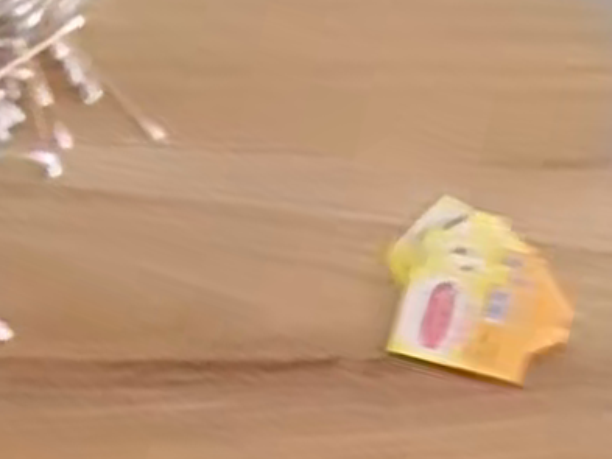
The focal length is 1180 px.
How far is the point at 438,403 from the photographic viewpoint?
1.404 ft

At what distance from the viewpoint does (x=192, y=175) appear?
49.9 centimetres

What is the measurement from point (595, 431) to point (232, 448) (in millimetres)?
125

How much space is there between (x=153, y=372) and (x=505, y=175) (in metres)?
0.169

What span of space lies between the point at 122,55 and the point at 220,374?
0.525ft

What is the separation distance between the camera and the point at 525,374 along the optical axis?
43.3 centimetres

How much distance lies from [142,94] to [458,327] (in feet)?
0.567

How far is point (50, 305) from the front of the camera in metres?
0.453

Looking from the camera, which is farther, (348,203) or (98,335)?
(348,203)

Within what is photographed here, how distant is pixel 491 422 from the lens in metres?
0.421

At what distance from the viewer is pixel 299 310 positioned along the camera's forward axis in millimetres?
463

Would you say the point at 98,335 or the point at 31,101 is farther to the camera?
the point at 31,101

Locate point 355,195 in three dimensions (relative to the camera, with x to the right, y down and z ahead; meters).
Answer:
(0.020, -0.014, 0.498)

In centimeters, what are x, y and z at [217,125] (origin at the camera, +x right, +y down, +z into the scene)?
(-3.8, -4.5, 51.2)

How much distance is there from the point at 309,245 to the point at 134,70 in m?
0.113

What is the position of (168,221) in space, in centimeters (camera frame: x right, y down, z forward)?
(-5.6, -0.3, 48.5)

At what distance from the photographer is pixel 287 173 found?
0.505 meters

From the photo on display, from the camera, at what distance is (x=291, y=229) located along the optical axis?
489 millimetres

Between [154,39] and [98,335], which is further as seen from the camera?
[154,39]

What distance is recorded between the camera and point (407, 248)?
0.461 m

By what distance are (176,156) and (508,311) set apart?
6.03 inches
